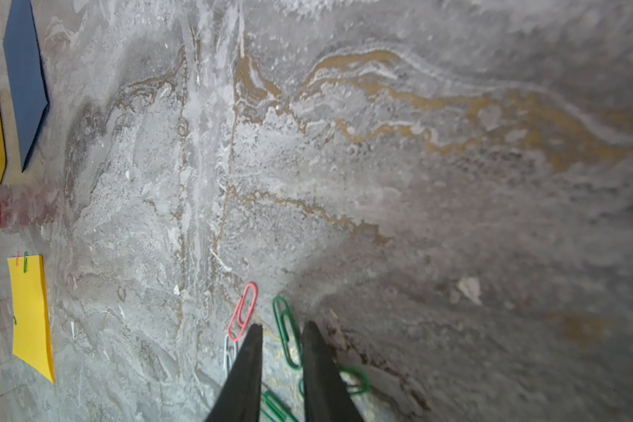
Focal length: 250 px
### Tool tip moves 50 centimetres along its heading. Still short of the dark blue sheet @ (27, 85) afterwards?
No

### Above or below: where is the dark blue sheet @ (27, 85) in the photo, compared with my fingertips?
Above

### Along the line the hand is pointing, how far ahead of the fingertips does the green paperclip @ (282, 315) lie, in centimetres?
Around 1.2 centimetres

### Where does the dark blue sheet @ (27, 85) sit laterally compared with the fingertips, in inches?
13.2 inches to the left

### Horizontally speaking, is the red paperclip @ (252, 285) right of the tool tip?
No

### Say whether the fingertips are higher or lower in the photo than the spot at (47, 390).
Higher

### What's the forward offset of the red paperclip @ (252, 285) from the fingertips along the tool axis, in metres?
Around 0.024 metres

